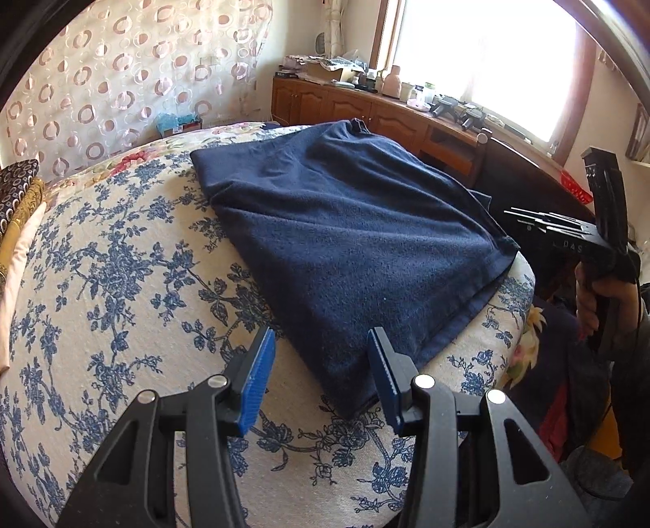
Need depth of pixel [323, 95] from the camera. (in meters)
Approximately 1.414 meters
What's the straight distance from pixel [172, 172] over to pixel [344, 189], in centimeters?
Approximately 22.6 centimeters
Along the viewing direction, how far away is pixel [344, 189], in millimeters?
Approximately 239 millimeters
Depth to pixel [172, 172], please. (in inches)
Approximately 10.5 inches
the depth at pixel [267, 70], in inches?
Approximately 62.2 inches
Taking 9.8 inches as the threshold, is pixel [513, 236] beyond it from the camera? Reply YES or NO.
YES
